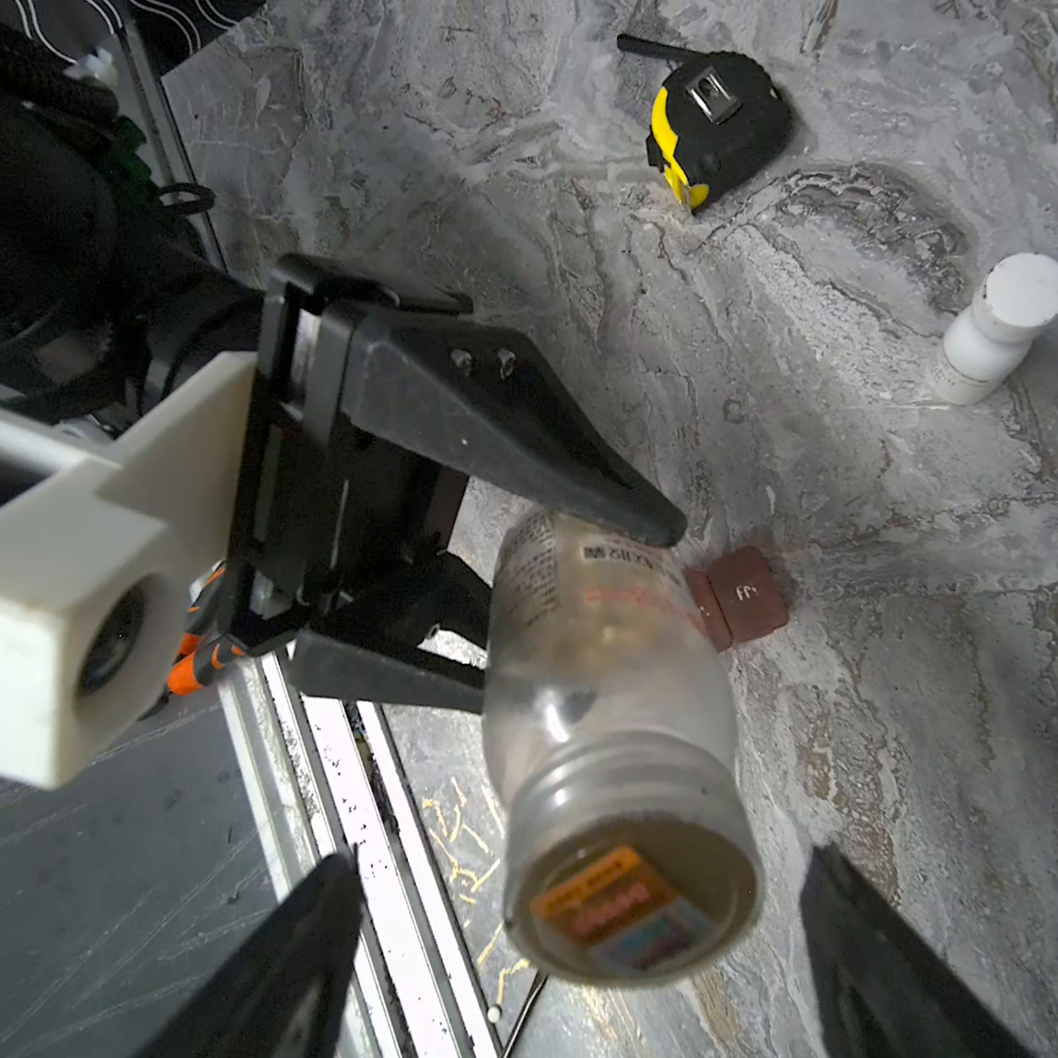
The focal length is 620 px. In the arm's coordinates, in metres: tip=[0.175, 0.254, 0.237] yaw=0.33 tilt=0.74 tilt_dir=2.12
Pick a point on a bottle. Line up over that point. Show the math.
Bottle: at (607, 711)
Spot straight below the gripper: (574, 890)
Error right in the image: about 0.005 m
Error up in the image: about 0.025 m
Image right, in the arm's axes = (cos(yaw), sin(yaw)) = (cos(0.33), sin(0.33)) = (0.946, 0.324)
Image up, in the arm's axes = (-sin(yaw), cos(yaw)) = (-0.324, 0.946)
Move = error right * image right + error up * image up = 0.005 * (0.946, 0.324) + 0.025 * (-0.324, 0.946) = (-0.003, 0.025) m
Target = tip + move = (0.175, 0.254) + (-0.003, 0.025) = (0.172, 0.279) m
Distance to move = sqrt((-0.003)^2 + 0.025^2) = 0.025 m
Lined up to begin with (within 0.02 m)? 0.025 >= 0.02, so no
